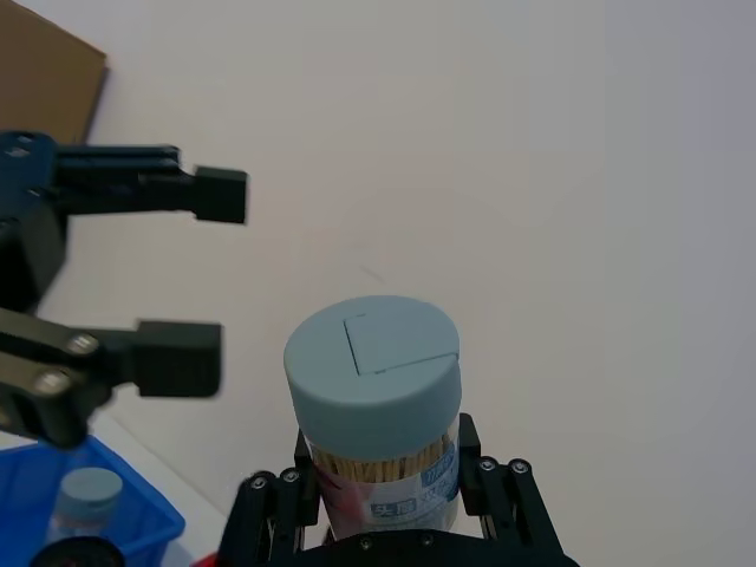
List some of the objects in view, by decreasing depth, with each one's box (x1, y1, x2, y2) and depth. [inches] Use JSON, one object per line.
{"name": "cardboard box", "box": [0, 0, 106, 144], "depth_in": 25.6}
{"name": "blue plastic bin", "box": [0, 437, 185, 567], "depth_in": 17.5}

